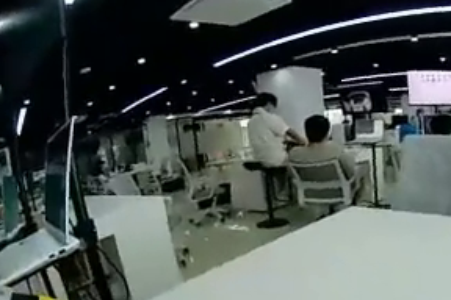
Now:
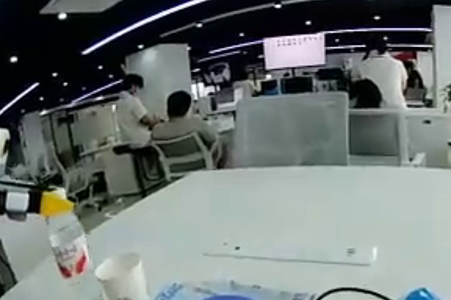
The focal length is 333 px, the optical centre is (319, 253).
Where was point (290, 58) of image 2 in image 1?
[434, 95]
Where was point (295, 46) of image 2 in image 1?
[439, 82]
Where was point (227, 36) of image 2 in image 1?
[361, 65]
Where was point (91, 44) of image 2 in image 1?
[223, 57]
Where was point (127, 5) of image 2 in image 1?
[262, 22]
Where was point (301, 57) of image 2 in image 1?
[445, 94]
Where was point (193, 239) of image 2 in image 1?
out of view
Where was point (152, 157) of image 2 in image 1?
[284, 177]
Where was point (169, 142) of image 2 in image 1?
[307, 167]
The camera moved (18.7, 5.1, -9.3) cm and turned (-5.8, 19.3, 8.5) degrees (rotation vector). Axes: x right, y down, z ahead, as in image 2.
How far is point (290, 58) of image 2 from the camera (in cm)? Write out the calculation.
In image 1: (434, 95)
Lens distortion: too large to triangulate
Depth ≈ 309.5 cm
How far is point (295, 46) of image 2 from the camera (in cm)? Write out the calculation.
In image 1: (439, 82)
Lens distortion: too large to triangulate
Depth ≈ 303.9 cm
